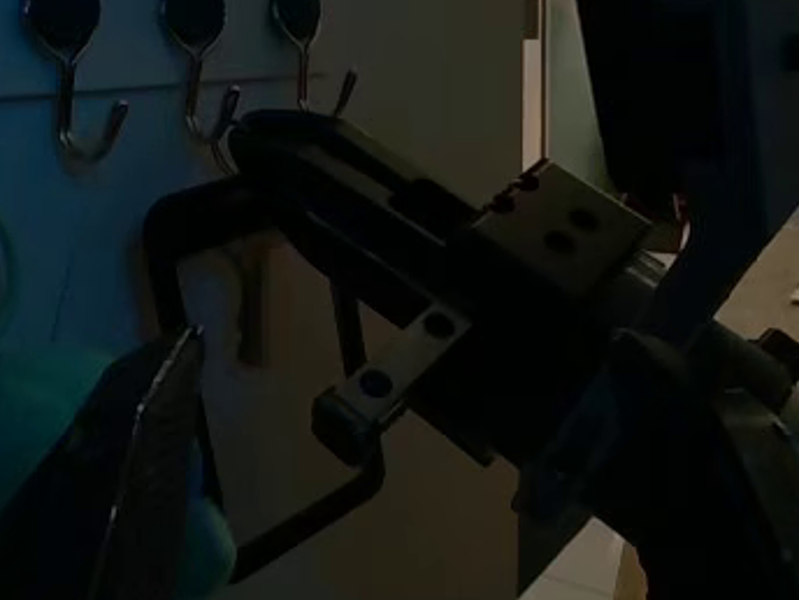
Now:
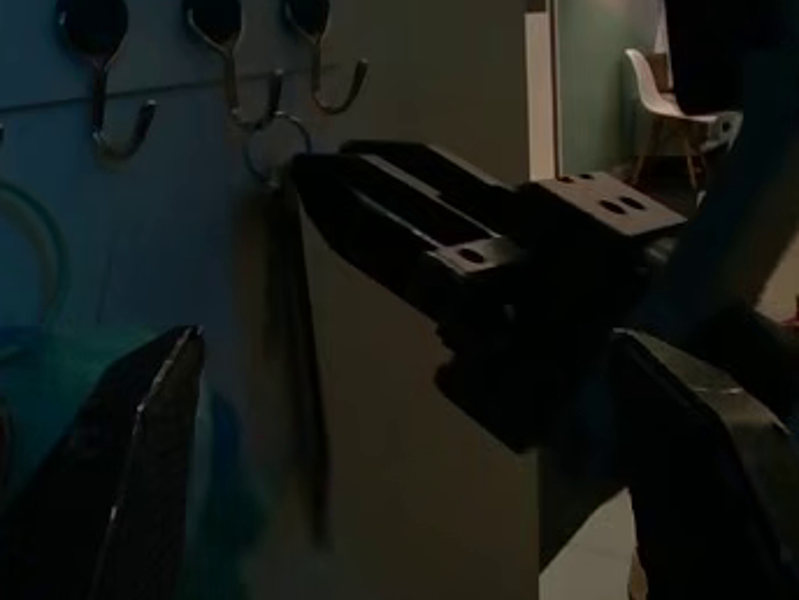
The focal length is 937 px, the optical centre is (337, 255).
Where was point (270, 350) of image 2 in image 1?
[241, 375]
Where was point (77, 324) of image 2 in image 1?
[28, 341]
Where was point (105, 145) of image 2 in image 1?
[72, 146]
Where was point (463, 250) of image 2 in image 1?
moved
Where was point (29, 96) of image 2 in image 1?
out of view
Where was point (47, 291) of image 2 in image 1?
out of view
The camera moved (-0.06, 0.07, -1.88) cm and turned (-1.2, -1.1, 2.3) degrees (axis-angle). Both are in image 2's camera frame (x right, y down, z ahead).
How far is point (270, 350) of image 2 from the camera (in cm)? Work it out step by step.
Same point in image 1: (241, 375)
Lens distortion: small
Without the rotation = (241, 375) rotated by (1.2, 1.1, -2.3) degrees = (264, 358)
Parallax in y = 358 - 350 = 8 px, too small to triangulate
Depth by eye ≈ 28.1 cm
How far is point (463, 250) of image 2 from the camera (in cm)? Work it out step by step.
Same point in image 1: it moved, so can't triangulate
Depth by eye ≈ 21.7 cm
